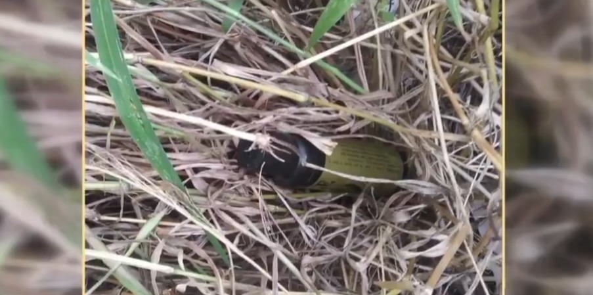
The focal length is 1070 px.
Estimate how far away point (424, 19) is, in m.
0.79
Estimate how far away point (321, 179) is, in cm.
77.3
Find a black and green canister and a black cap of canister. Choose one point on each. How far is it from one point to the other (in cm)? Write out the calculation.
Black and green canister: pixel (337, 162), depth ≈ 77.8 cm
Black cap of canister: pixel (267, 161), depth ≈ 76.1 cm
Difference across the image ≈ 5.0 cm
Depth difference = 77.8 − 76.1 = 1.7 cm
Total distance = √(difference across the image² + depth difference²) = √(5.0² + 1.7²) = 5.3 cm
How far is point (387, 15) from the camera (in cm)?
78.5
